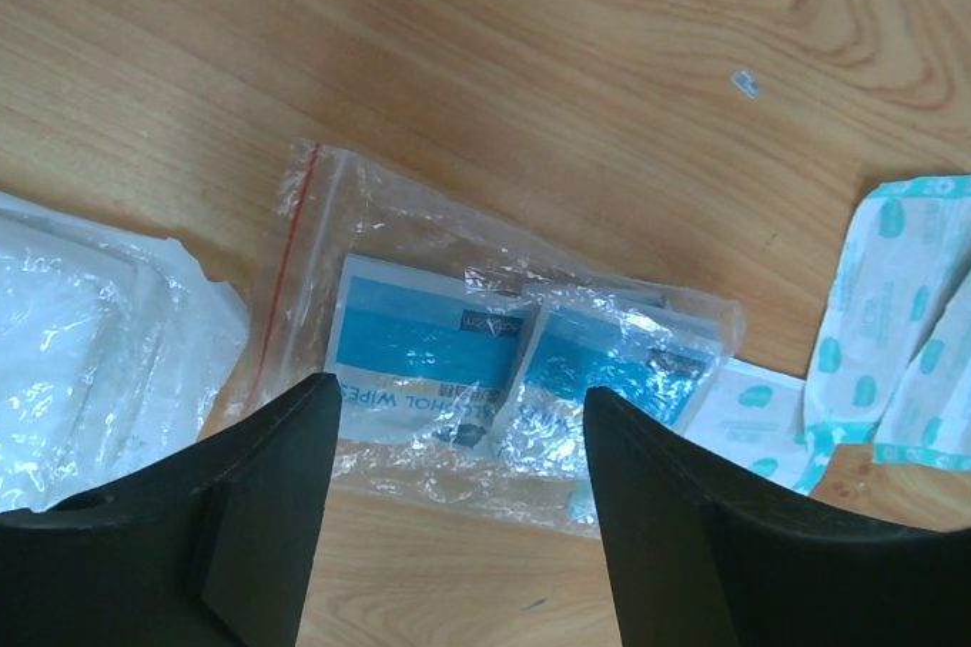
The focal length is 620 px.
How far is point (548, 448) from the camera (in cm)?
16.7
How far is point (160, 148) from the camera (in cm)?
13.1
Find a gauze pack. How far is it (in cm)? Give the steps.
Location: (927, 223)
Edge pixels: (804, 411), (964, 176)
Span in pixels = sqrt((964 - 804)**2 + (411 - 176)**2) = 284 px
True span ~ 8.1 cm
Depth = focal length * true span / span in pixels = 620 * 8.1 / 284 = 17.7 cm
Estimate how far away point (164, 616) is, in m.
0.063
